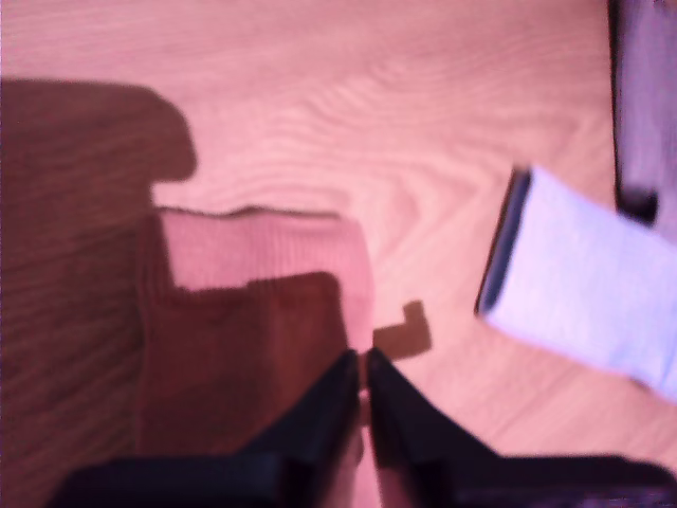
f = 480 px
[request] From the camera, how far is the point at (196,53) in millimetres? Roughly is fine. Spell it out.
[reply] One hundred sixty-two millimetres
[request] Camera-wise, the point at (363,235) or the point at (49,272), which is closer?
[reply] The point at (49,272)
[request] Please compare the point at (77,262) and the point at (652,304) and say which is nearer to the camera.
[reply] The point at (77,262)
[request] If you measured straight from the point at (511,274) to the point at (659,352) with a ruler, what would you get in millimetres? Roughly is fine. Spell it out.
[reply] Eighty-two millimetres
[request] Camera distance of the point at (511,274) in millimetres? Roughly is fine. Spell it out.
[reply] One hundred ninety-five millimetres
